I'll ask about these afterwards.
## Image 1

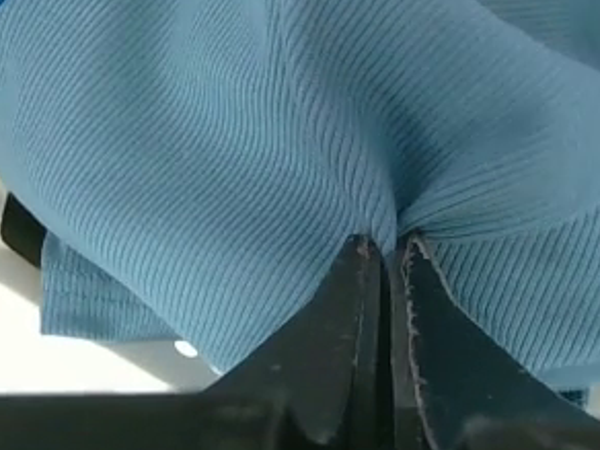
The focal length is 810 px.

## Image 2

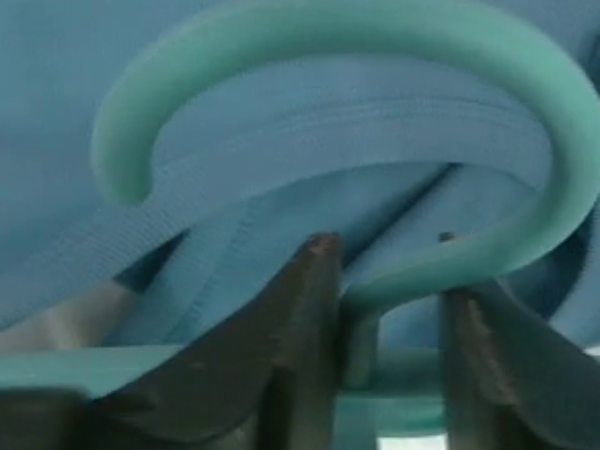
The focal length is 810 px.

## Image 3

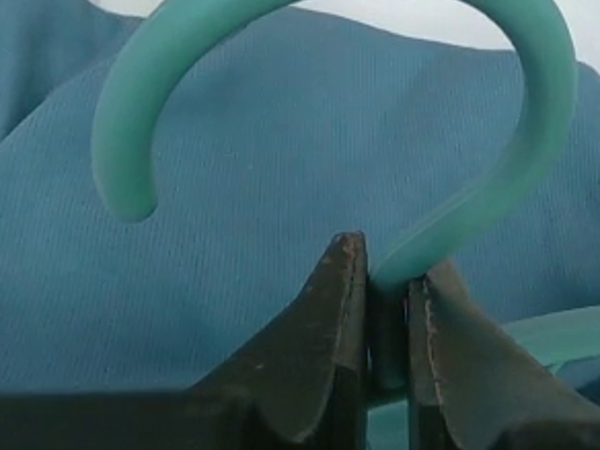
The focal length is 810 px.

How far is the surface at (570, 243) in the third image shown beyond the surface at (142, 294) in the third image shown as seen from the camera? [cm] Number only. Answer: 3.5
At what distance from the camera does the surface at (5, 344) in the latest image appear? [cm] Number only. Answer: 22.5
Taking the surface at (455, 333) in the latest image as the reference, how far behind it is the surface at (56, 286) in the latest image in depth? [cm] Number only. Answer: 13.4
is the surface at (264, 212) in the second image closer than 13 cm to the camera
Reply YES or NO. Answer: NO.
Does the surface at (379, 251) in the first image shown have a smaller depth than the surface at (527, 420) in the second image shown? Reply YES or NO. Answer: NO.
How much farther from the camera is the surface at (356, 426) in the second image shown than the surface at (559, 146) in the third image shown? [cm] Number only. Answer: 3.8
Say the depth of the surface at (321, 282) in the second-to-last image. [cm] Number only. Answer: 12.1
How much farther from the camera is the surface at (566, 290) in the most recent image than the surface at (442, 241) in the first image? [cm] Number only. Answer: 11.8
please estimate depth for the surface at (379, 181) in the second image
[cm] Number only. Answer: 24.1
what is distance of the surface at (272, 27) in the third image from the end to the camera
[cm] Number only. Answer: 14.7
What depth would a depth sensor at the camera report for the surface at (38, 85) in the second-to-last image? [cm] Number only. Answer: 22.5
